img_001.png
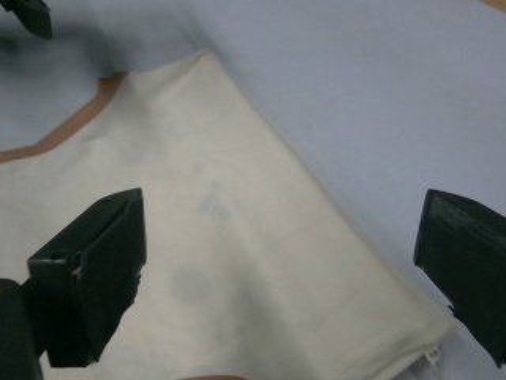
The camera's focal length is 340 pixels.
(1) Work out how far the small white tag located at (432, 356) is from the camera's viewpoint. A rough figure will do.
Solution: Approximately 6 inches.
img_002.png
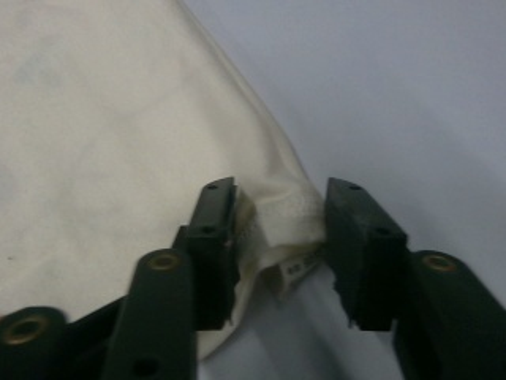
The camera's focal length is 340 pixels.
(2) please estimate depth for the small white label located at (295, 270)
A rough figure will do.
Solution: That's 3 inches.
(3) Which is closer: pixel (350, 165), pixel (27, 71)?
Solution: Going with pixel (350, 165).
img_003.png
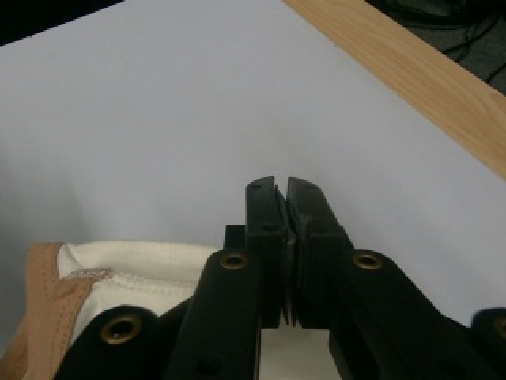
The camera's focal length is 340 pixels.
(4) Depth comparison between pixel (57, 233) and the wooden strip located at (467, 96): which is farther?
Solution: Farther: the wooden strip located at (467, 96)
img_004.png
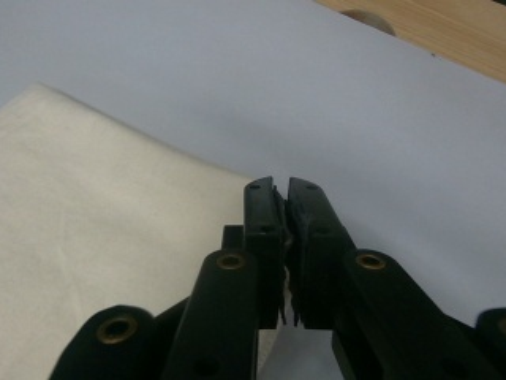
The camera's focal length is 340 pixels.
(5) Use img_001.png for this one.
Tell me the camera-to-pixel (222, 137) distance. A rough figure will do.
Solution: The camera is 10 inches from pixel (222, 137).
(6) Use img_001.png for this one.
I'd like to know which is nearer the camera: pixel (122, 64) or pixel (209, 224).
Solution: Pixel (209, 224) is closer to the camera.
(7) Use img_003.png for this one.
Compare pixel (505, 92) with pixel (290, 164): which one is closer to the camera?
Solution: Pixel (290, 164) is the nearer one.
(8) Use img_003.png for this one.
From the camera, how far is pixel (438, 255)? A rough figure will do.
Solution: About 9 inches from the camera.
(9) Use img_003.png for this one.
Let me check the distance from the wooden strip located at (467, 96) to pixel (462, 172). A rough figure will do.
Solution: 4 inches or so.
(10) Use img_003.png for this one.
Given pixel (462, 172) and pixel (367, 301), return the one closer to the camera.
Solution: Pretty sure it's pixel (367, 301).
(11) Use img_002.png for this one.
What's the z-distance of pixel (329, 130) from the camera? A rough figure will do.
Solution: 5 inches, roughly.
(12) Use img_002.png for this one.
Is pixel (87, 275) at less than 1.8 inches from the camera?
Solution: No.
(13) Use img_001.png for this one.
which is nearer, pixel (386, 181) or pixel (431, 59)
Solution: Pixel (386, 181) sits closer.
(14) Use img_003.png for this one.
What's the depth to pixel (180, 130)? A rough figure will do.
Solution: I'd say 11 inches.
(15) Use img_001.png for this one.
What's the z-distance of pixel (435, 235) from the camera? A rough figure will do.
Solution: Roughly 3 inches from the viewpoint.
